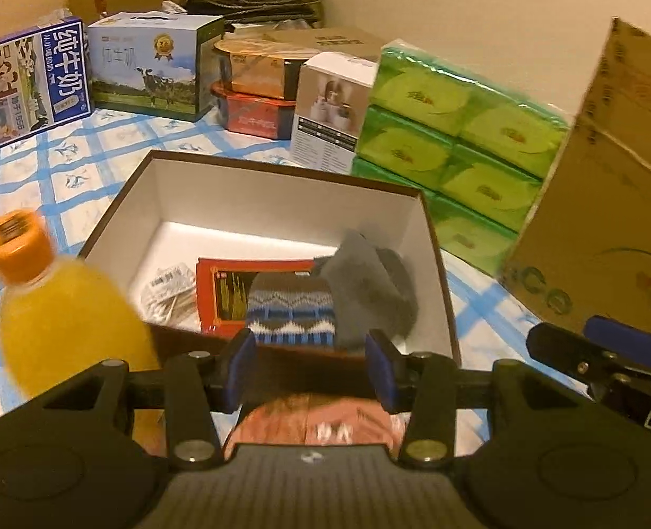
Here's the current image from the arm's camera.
**Question:** Checking: how far is the spot at (67, 53) from the grey sock at pixel (370, 287)?
**Answer:** My estimate is 29 in.

**Question:** depth from camera for the grey sock at pixel (370, 287)
**Answer:** Roughly 17 in from the viewpoint.

**Question:** Estimate the true distance between the spot at (432, 206) and the spot at (558, 323).
**Answer:** 10 in or so.

**Question:** Tell which is farther away: the spot at (38, 257) or the spot at (484, 144).
**Answer:** That's the spot at (484, 144).

**Question:** the spot at (67, 53) further from lens than the spot at (553, 31)
**Answer:** nope

